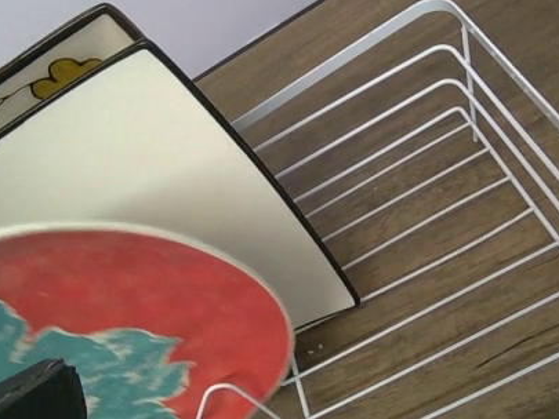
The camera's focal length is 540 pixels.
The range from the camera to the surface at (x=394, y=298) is 383 millimeters.
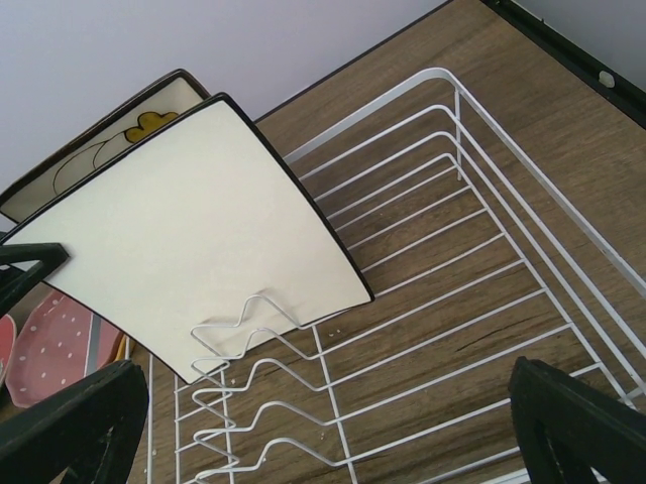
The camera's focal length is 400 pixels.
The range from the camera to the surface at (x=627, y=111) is 415 millimeters.
